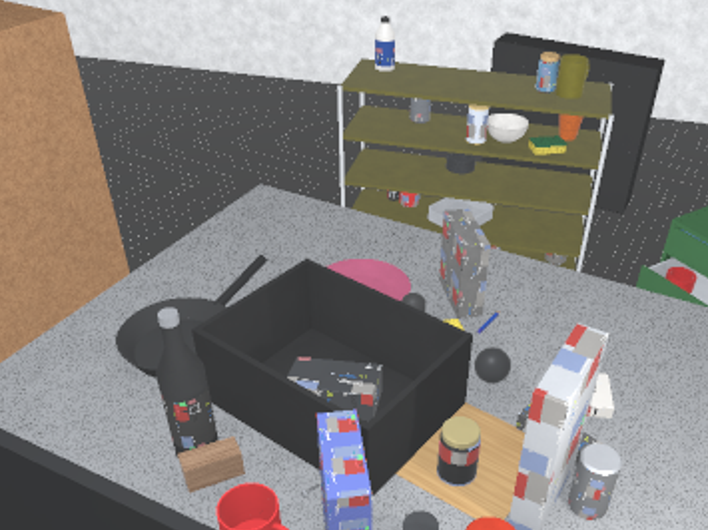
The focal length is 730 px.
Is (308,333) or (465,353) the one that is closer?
(465,353)

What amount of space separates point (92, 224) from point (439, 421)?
1.67 m

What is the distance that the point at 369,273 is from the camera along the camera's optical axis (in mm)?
1747

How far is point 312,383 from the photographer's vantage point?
1.28 metres

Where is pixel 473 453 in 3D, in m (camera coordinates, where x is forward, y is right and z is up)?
(1.161, 0.196, -0.310)

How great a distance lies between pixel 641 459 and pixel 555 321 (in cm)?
41.4

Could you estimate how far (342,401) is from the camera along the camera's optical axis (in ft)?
4.14

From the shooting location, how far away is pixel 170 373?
3.805 ft

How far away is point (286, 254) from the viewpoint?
183.5 centimetres

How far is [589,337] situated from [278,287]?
62.9 centimetres

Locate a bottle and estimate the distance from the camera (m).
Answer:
(184, 389), 1.169 m

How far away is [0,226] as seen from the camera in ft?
7.36

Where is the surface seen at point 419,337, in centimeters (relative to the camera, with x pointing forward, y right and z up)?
(136.3, 12.4, -13.8)

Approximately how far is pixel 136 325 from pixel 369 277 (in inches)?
20.97

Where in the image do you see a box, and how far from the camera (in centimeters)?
(342, 383), 127.4 centimeters

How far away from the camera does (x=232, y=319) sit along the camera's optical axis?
1.37 meters

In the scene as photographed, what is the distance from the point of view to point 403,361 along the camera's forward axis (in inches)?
56.08
